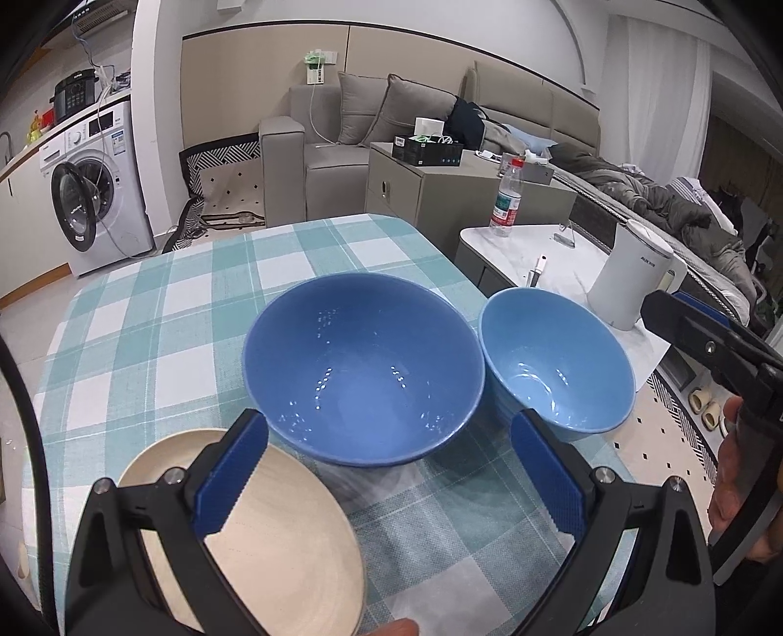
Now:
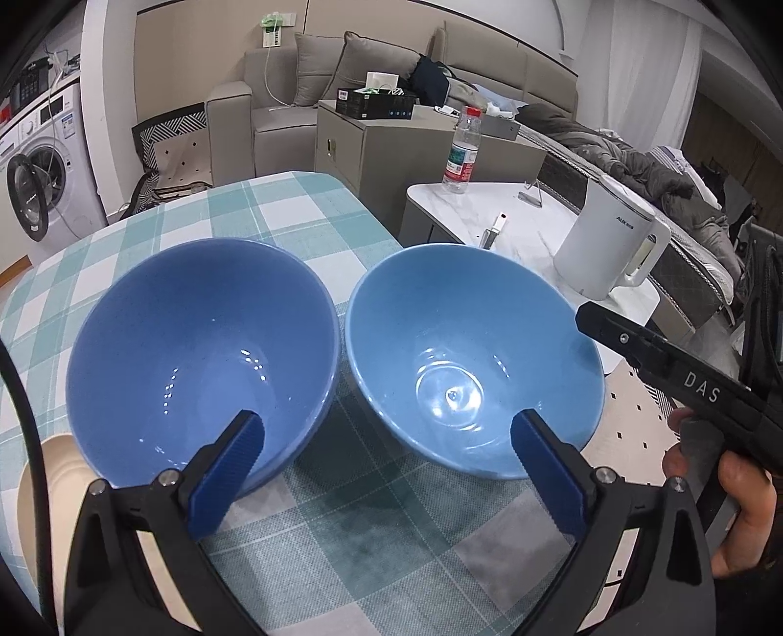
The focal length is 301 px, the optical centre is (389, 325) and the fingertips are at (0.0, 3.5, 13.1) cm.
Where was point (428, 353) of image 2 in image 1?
[517, 368]
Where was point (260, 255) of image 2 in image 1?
[402, 289]
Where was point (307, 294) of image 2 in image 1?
[448, 321]
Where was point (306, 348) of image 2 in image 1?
[450, 368]
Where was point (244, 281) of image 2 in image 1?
[388, 309]
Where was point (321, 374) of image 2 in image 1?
[469, 389]
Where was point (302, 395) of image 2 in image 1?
[448, 404]
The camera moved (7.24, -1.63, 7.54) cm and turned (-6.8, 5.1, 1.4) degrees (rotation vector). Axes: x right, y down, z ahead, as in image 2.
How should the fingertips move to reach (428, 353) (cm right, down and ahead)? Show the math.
Match in image 1: (517, 368)
Lens distortion: too large to triangulate
Depth: about 23.1 cm
Right of the camera = (x - centre x) * depth / focal length = (428 - 389) * 23.1 / 301 = 3.0 cm
Down from the camera = (y - centre y) * depth / focal length = (353 - 325) * 23.1 / 301 = 2.1 cm
From the fingertips = (right, down, depth) - fingertips = (3.0, 2.1, 23.1) - (0.0, 3.5, 13.1) = (3.0, -1.4, 10.0) cm
If I closed now, would that point be between the fingertips? no
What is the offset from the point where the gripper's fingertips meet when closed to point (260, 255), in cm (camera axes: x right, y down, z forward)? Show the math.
Match in image 1: (402, 289)
Lens distortion: too large to triangulate
Depth: about 18.0 cm
Right of the camera: about -8.5 cm
Down from the camera: about -4.6 cm
From the fingertips = (right, down, depth) - fingertips = (-8.5, -4.6, 18.0) - (0.0, 3.5, 13.1) = (-8.5, -8.1, 4.9) cm
If I closed now, would that point be between the fingertips? no
